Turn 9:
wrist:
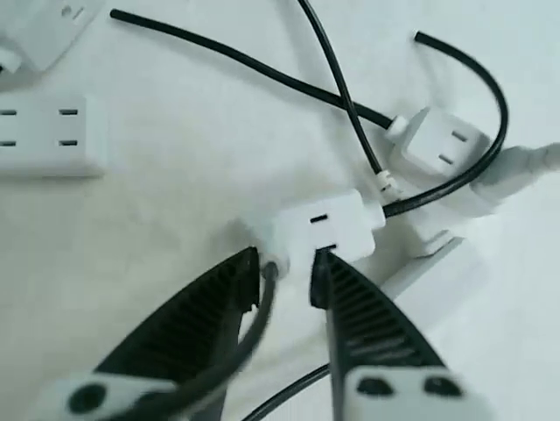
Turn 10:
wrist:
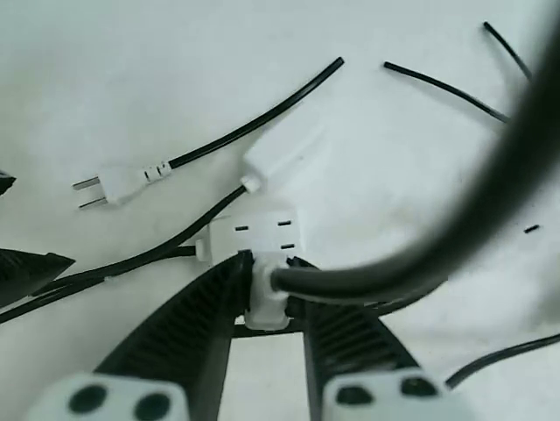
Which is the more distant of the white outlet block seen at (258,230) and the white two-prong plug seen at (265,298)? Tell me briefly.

That's the white outlet block.

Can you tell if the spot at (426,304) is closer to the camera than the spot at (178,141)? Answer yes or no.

yes

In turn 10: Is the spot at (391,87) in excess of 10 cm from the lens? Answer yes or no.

yes

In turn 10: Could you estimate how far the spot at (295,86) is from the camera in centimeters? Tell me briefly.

Looks like 25.0 cm.

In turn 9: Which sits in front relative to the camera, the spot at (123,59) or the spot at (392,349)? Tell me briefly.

Closer: the spot at (392,349)

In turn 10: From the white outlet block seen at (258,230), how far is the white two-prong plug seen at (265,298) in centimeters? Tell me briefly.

approx 10.0 cm

